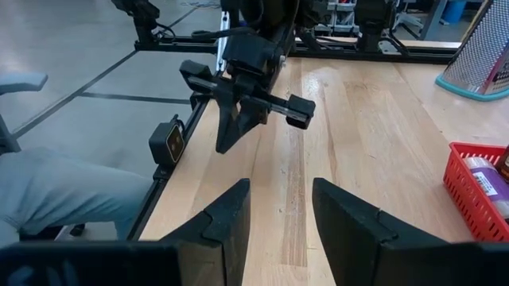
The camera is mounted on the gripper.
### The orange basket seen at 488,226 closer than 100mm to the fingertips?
No.

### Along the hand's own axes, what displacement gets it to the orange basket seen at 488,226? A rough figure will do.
Right 23cm, then down 11cm, then forward 12cm.

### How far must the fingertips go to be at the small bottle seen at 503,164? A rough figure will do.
Approx. 36cm.

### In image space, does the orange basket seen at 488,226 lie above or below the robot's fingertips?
Below.

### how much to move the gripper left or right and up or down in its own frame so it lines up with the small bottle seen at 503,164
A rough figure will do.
Right 29cm, then down 8cm.

